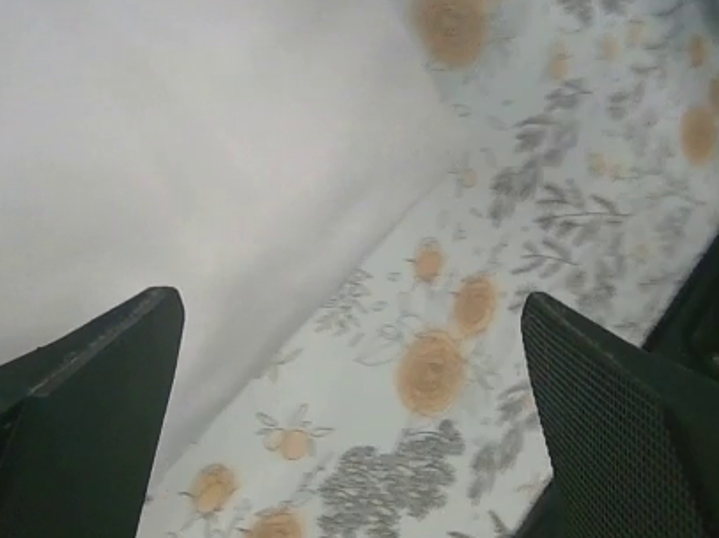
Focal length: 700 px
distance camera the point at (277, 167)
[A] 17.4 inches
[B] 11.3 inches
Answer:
B
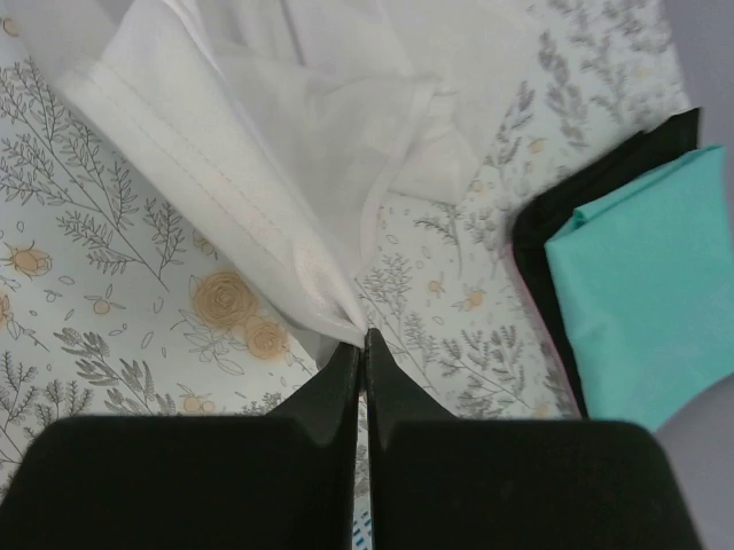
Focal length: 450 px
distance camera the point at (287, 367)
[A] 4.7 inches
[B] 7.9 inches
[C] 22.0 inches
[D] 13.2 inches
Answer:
D
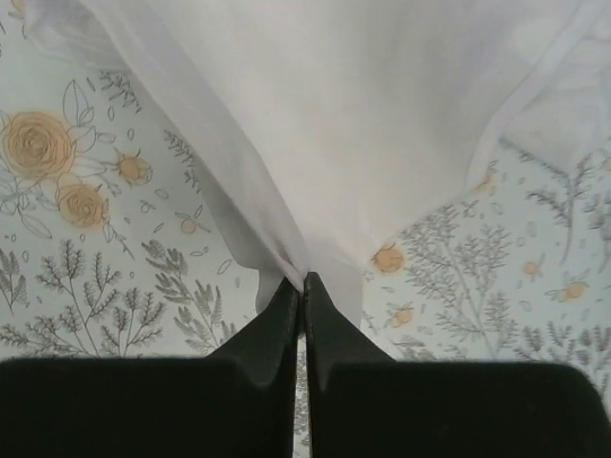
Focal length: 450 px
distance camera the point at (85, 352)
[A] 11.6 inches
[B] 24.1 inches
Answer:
A
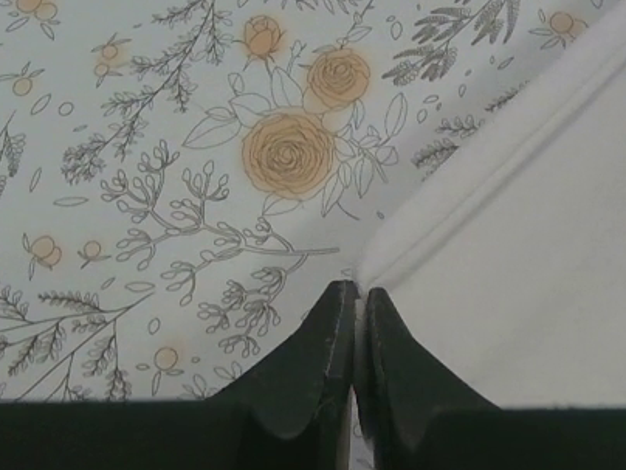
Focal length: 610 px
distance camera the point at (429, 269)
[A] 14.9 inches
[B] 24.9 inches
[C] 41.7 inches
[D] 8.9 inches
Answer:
D
